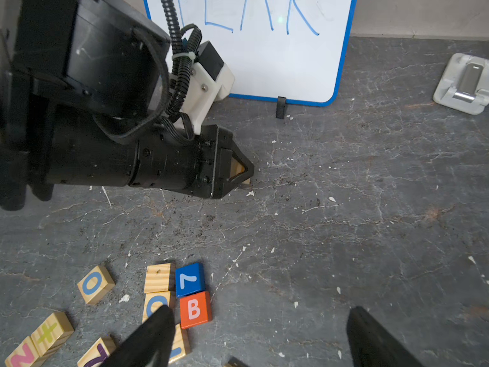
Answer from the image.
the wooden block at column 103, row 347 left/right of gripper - left
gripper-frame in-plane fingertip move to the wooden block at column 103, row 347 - left 7 in, then down 6 in
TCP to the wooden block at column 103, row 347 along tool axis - 3 in
